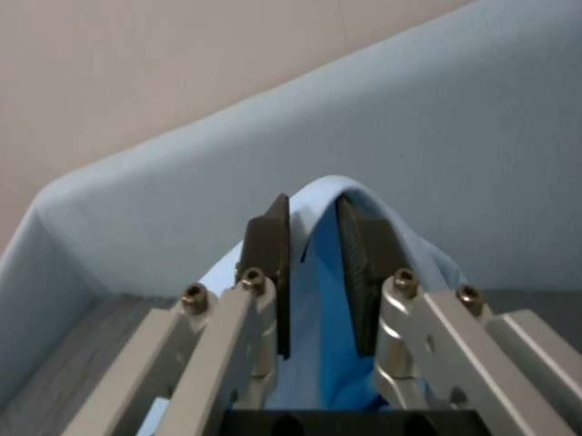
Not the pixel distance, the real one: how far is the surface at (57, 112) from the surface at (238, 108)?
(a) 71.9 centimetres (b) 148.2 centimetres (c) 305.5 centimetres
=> a
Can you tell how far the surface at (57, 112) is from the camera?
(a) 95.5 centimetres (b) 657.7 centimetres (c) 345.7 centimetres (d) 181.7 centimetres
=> a
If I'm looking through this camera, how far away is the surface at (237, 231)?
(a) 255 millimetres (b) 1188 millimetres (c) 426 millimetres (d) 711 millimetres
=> d
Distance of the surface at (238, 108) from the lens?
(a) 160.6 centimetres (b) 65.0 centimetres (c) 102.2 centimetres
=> b
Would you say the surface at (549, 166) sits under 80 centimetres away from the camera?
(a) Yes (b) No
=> a
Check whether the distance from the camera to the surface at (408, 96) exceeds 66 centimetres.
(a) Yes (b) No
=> b
